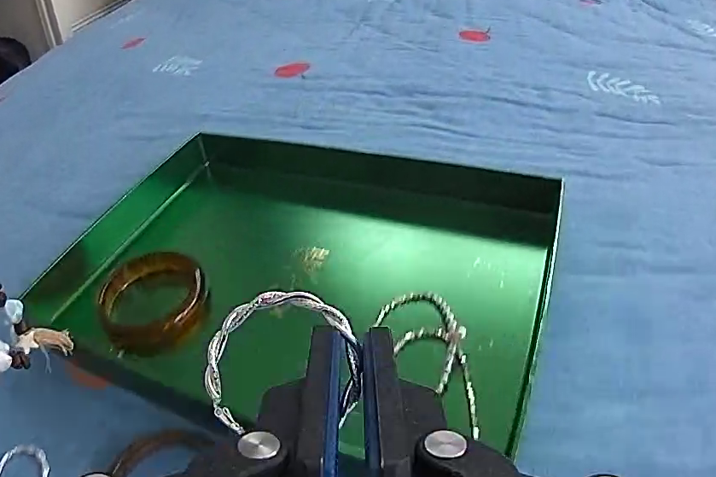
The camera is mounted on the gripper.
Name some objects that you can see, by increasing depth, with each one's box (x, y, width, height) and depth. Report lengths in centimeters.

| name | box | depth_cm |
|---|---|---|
| dark brown bangle | [97, 252, 111, 104] | 28.8 |
| green metal tray | [23, 135, 539, 320] | 35.9 |

